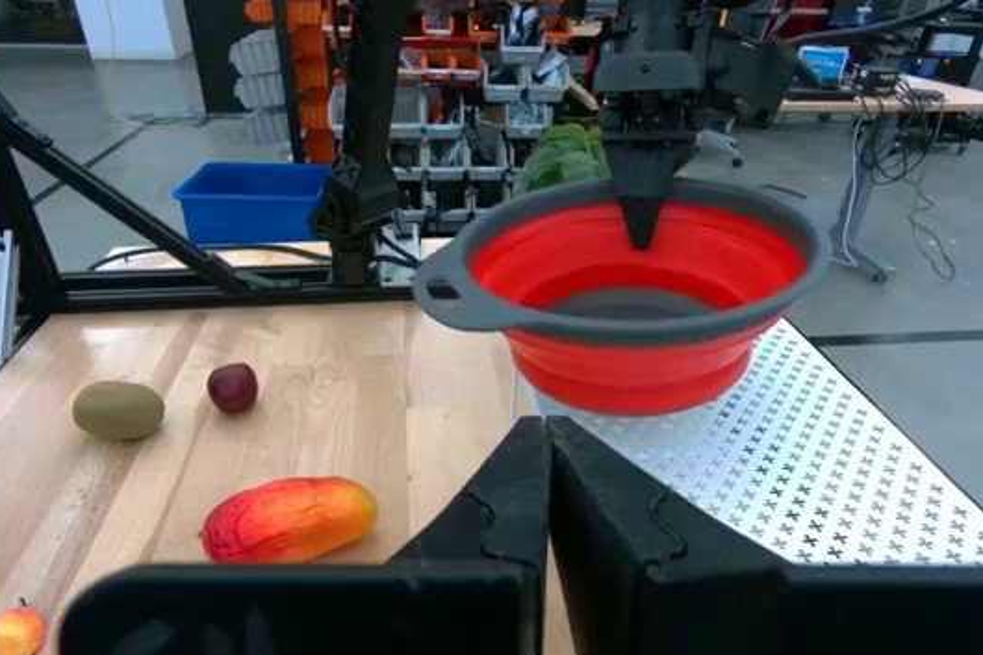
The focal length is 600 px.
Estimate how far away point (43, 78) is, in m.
5.139
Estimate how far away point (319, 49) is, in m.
2.472
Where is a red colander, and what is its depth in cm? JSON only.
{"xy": [527, 253], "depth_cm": 41.4}
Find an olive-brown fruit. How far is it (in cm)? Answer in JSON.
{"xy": [115, 407], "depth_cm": 51.2}
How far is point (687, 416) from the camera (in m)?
0.371
